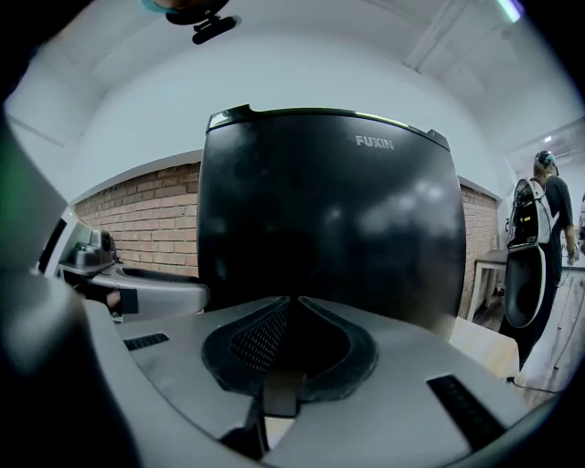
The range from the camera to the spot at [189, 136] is 467 millimeters.
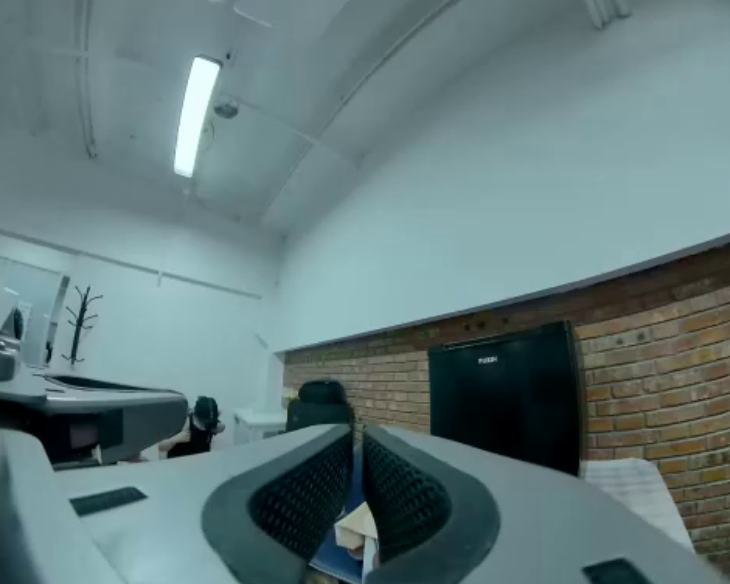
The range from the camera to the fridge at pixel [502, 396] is 519 millimeters.
